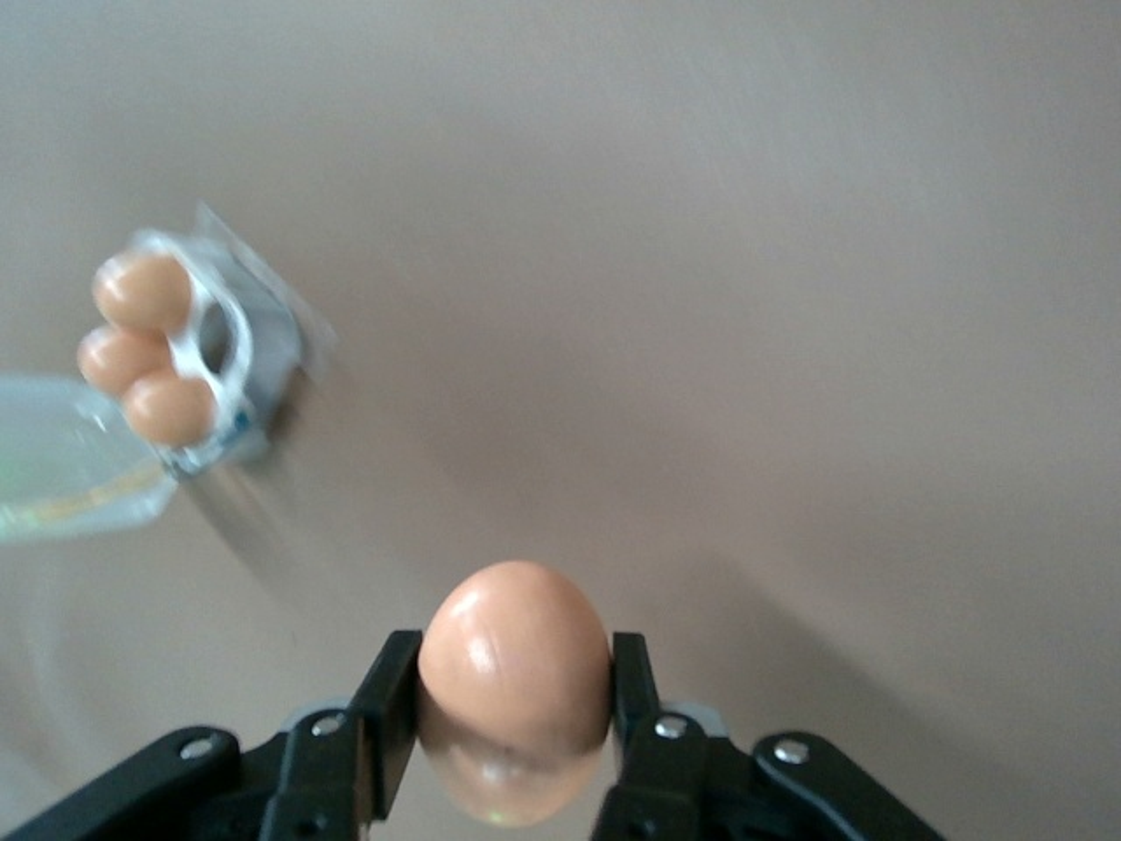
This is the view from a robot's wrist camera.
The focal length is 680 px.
Q: Quick one: depth of the egg seen at (142,289)? I need it in m.
A: About 0.334 m
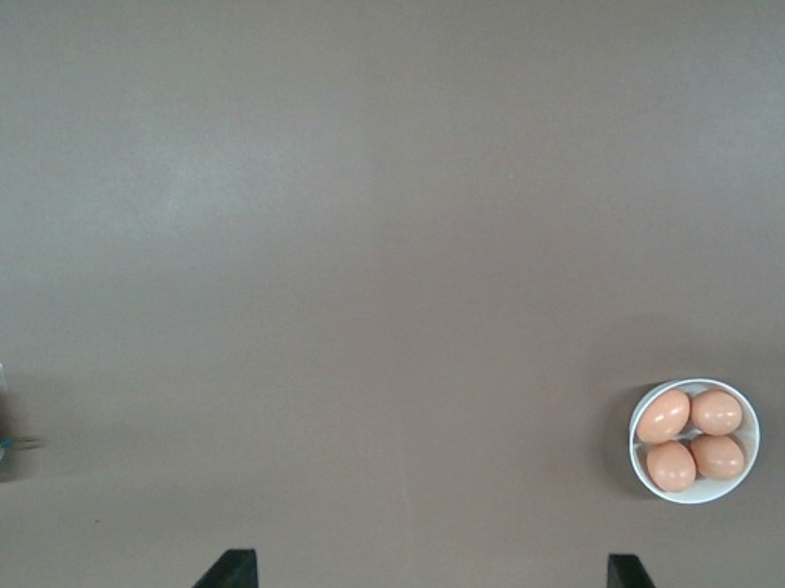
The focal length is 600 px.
Q: Quick one: depth of the top egg seen at (716,411)? I need it in m.
A: About 0.530 m
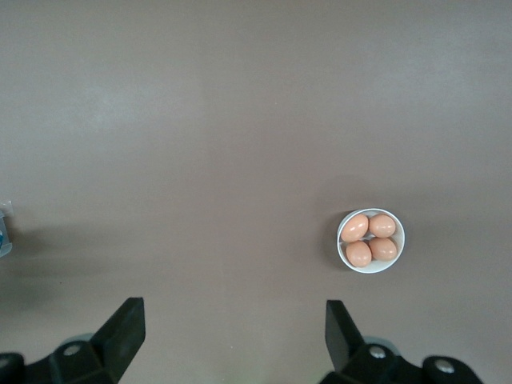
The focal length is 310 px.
Q: Quick one: depth of the bowl? I need it in m.
A: About 0.549 m
